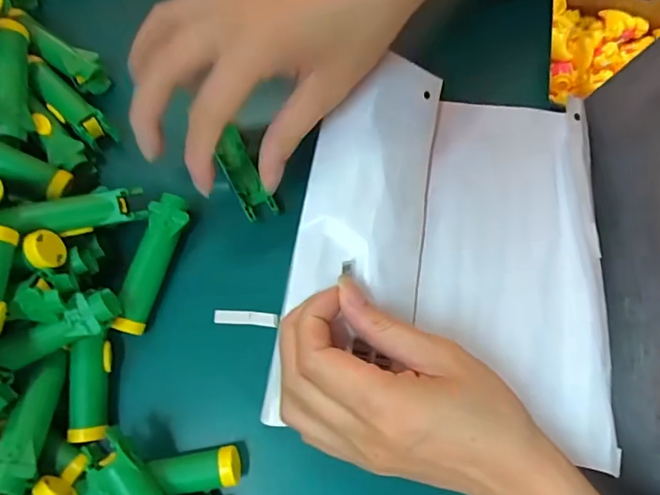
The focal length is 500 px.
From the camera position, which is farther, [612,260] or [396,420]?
[612,260]

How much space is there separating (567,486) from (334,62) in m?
0.22

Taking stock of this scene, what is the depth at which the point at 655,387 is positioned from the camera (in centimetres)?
25.4

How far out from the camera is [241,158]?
1.013ft

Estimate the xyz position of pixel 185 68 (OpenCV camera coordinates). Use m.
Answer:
(-0.068, -0.084, 0.235)

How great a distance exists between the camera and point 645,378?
0.859ft

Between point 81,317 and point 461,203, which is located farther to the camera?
point 461,203

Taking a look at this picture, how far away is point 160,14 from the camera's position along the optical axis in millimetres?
241

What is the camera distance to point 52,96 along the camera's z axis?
315mm

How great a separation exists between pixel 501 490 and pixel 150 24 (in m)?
0.27

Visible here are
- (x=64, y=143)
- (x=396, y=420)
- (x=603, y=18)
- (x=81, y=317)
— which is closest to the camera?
(x=396, y=420)

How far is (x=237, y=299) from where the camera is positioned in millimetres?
294

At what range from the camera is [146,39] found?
0.797 ft

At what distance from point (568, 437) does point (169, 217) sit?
0.25 m

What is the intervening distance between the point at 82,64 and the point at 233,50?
0.14 m

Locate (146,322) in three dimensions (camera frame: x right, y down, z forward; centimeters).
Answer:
(-10.4, 4.2, 28.2)

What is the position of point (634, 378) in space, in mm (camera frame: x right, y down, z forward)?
(169, 72, 271)

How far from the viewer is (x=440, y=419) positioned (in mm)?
206

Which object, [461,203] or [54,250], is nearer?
[54,250]

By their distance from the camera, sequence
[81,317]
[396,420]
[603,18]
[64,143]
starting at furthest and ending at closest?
[603,18], [64,143], [81,317], [396,420]

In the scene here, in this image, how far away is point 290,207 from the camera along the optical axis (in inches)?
12.05

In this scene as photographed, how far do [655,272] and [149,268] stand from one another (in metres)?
0.28

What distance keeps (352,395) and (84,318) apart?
0.466 feet
